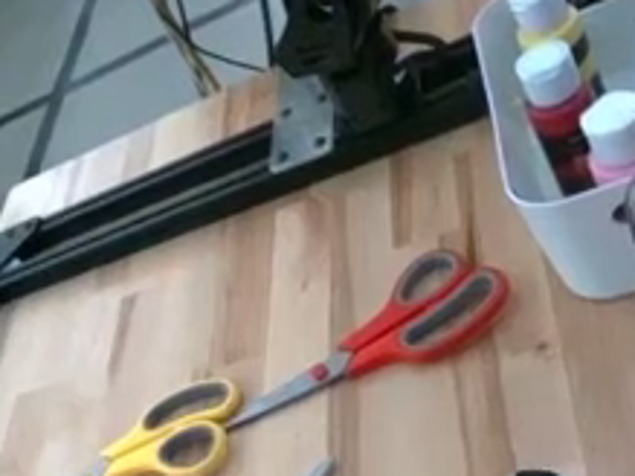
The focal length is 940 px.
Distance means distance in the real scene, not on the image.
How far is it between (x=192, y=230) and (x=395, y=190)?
169 mm

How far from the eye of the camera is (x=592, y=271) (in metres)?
0.498

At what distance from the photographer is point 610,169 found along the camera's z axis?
17.75 inches

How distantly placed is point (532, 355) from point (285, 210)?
0.247m

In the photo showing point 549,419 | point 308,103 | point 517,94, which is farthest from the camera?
point 308,103

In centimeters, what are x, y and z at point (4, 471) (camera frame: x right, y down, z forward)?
(-22.3, 16.6, 63.3)

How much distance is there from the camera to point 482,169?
630 mm

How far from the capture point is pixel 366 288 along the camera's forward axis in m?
0.600

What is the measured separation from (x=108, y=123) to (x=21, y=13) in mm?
1489

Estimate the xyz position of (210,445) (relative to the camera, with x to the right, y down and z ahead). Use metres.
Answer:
(-0.066, 0.126, 0.559)

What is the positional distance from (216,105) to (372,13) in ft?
0.788

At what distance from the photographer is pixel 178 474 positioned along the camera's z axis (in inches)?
21.50

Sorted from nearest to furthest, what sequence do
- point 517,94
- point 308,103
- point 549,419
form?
point 549,419, point 517,94, point 308,103

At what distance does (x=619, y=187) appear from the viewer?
0.450 metres

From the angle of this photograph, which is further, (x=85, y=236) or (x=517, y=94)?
(x=85, y=236)

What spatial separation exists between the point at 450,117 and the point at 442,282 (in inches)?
5.76

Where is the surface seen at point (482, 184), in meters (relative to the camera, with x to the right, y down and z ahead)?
(0.100, -0.032, 0.619)

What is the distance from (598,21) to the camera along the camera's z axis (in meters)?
0.603

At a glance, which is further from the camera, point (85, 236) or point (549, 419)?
point (85, 236)

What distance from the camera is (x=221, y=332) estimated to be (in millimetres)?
634

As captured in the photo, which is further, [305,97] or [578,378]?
[305,97]

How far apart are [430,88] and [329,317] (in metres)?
0.197

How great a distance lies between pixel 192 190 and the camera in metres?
0.750
